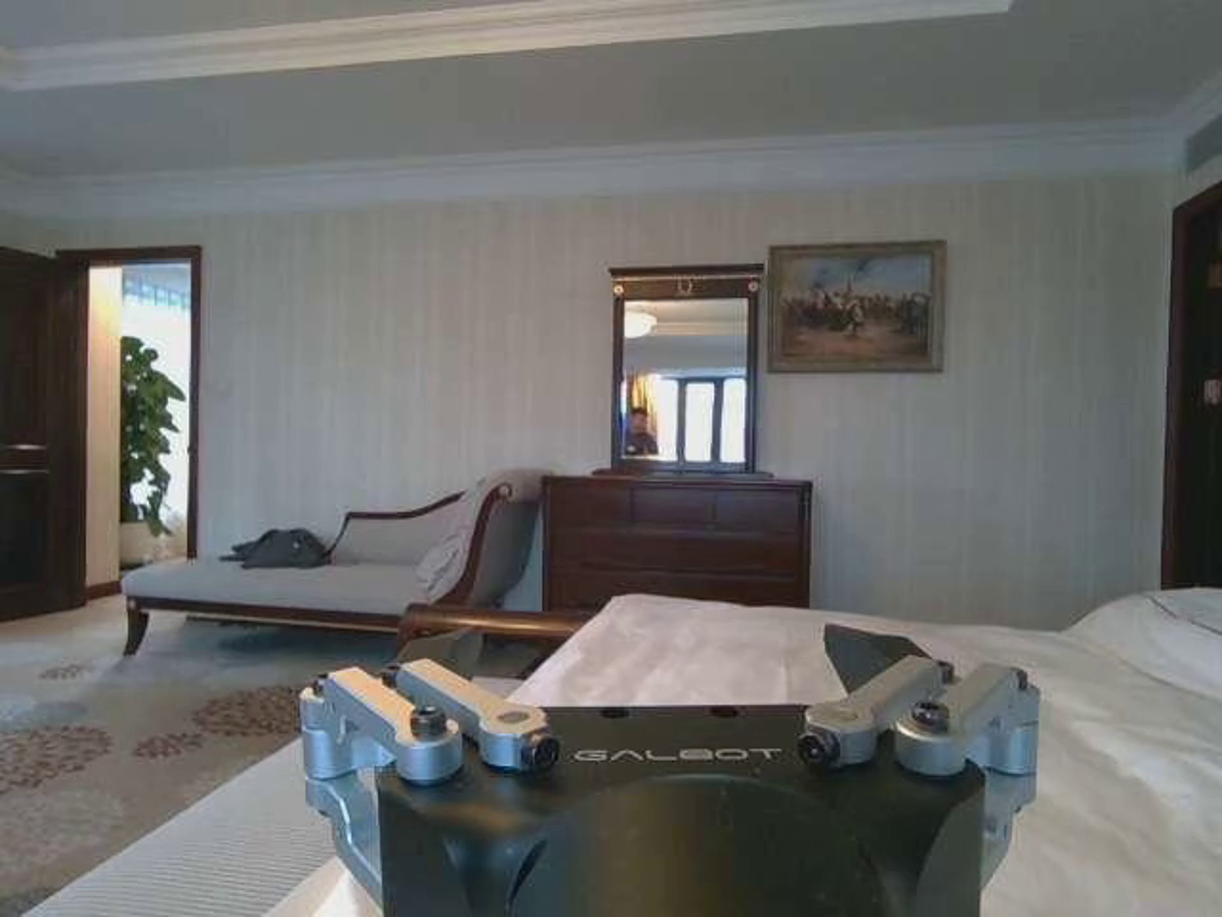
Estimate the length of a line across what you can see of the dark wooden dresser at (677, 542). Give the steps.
Actual size: about 107.4 cm
Edge pixels: (545, 542), (808, 542)
Apparent size = 808 - 545 = 263 px
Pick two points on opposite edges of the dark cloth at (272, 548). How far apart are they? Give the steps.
Actual size: about 44.1 cm
Edge pixels: (231, 550), (323, 547)
Apparent size = sqrt((323 - 231)^2 + (550 - 547)^2) = 92 px
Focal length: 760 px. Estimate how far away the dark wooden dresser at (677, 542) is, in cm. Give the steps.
Distance from the camera = focal length * actual size / apparent size = 760 * 107.4 / 263 = 310.4 cm
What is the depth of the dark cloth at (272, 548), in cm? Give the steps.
Distance from the camera = focal length * actual size / apparent size = 760 * 44.1 / 92 = 364.3 cm
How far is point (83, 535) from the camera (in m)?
3.987
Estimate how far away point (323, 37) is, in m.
2.765
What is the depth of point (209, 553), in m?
3.871
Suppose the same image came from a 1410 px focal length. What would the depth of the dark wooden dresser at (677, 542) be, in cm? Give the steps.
Distance from the camera = focal length * actual size / apparent size = 1410 * 107.4 / 263 = 575.8 cm
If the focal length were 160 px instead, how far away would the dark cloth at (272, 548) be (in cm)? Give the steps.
Distance from the camera = focal length * actual size / apparent size = 160 * 44.1 / 92 = 76.7 cm
